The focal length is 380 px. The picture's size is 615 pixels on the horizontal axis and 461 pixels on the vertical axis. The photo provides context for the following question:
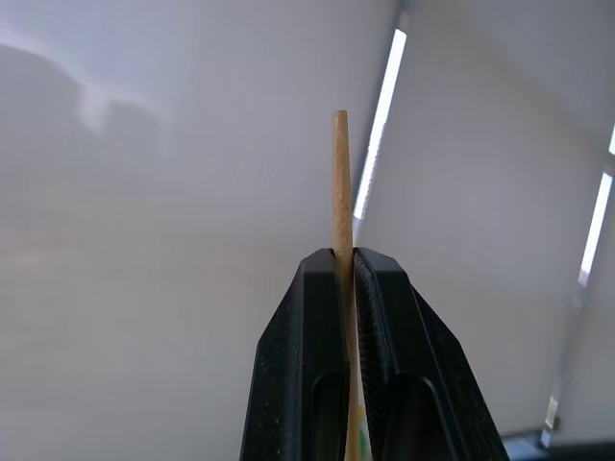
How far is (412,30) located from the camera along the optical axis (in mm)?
756

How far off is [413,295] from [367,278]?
10mm

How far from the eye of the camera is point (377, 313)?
2.77 inches

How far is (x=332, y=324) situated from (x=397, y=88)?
77.4 cm

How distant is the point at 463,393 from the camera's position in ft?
0.205

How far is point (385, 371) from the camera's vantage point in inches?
2.45

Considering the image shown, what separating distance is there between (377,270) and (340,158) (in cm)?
4.5

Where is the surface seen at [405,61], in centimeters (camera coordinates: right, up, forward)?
(19.6, 34.7, 75.7)

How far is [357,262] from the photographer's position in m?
0.090

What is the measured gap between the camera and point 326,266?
0.082 meters

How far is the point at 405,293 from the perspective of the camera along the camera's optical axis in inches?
2.90

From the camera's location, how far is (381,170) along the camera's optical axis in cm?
75.6

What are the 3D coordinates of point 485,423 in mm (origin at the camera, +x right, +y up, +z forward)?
(28, -30, 60)

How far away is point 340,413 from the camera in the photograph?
62 millimetres

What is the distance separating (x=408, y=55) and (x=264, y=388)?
823 millimetres

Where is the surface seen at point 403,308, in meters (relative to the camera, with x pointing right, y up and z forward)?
(0.017, -0.014, 0.070)
